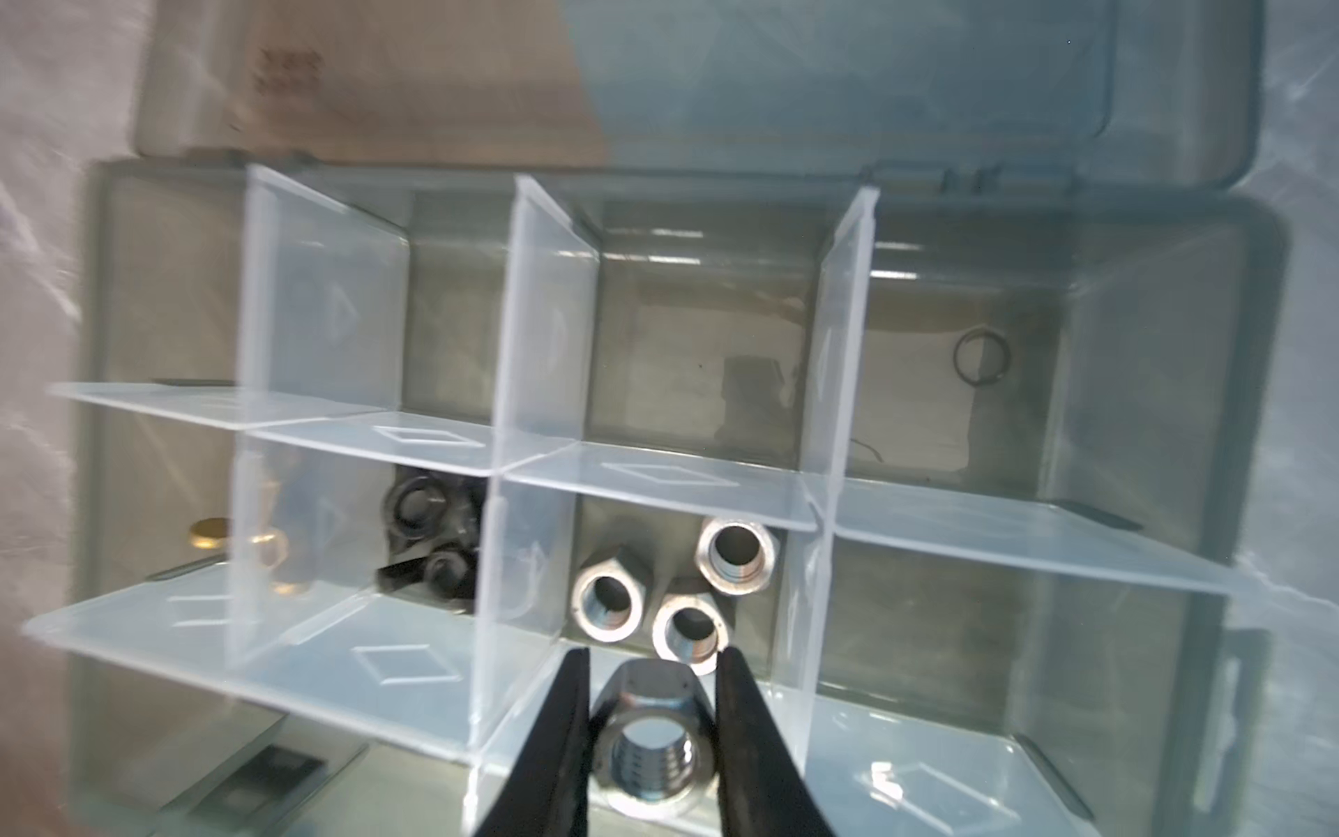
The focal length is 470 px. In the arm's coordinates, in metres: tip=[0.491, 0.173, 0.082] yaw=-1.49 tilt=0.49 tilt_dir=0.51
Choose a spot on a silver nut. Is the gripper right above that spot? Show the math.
Silver nut: at (736, 545)
Where the gripper would land: (649, 673)
Offset right in the picture ≈ 0.015 m
Offset up in the picture ≈ 0.007 m
Picture right, in the arm's axes = (cos(yaw), sin(yaw)) = (cos(-1.49), sin(-1.49)) = (0.081, -0.997)
Picture up, in the arm's axes = (-sin(yaw), cos(yaw)) = (0.997, 0.081)
Move = offset right * picture right + offset up * picture up = 0.015 * (0.081, -0.997) + 0.007 * (0.997, 0.081) = (0.008, -0.014) m
New position = tip + move = (0.491, 0.173) + (0.008, -0.014) = (0.499, 0.159) m
Distance to move = sqrt(0.008^2 + (-0.014)^2) = 0.016 m
Lined up (within 0.02 m)? 0.016 < 0.02, so yes
